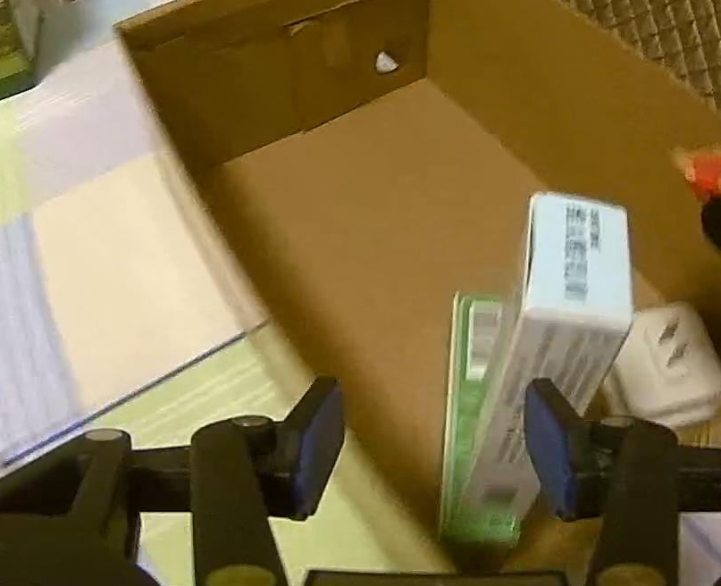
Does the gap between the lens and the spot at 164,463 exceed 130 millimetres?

No.

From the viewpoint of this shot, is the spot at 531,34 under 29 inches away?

Yes.

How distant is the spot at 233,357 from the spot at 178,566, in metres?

0.120 metres.

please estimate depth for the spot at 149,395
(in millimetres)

355 millimetres.

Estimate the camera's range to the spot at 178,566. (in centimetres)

30.0 centimetres.

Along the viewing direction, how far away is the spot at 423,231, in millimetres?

410 millimetres.

